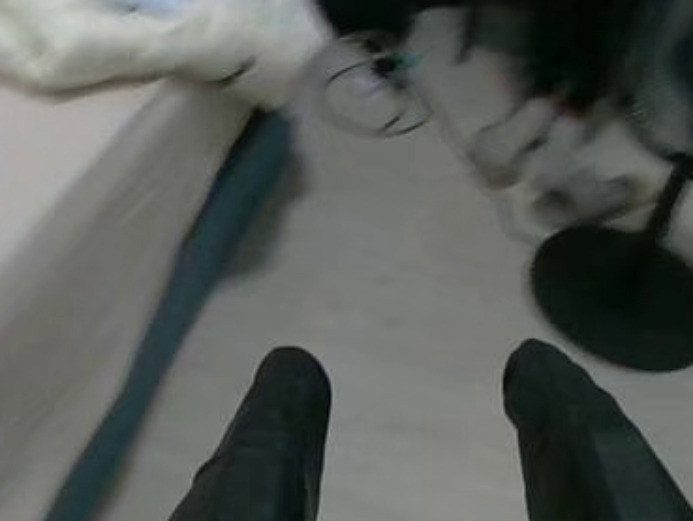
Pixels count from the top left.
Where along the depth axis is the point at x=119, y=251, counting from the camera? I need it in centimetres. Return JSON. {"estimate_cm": 79.4}
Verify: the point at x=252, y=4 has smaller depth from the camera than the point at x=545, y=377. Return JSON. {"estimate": false}
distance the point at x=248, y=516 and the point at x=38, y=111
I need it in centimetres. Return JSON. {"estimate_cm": 79.4}
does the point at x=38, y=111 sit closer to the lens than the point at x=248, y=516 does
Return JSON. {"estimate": false}
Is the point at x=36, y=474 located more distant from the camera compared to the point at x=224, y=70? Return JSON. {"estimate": false}
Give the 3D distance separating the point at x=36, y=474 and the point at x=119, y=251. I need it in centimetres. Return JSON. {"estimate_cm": 22.9}
